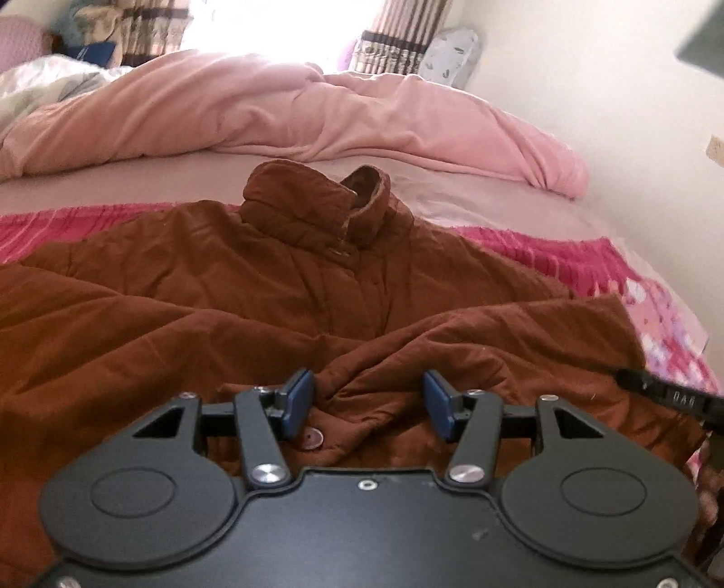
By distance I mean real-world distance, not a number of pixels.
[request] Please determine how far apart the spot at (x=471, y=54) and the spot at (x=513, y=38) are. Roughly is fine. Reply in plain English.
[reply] The distance of the spot at (x=471, y=54) from the spot at (x=513, y=38) is about 0.4 m.
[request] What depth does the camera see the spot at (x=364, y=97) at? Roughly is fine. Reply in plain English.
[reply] The spot at (x=364, y=97) appears at a camera distance of 0.6 m.
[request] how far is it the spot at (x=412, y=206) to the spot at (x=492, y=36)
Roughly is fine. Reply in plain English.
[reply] The estimated distance from the spot at (x=492, y=36) to the spot at (x=412, y=206) is 2.1 m.
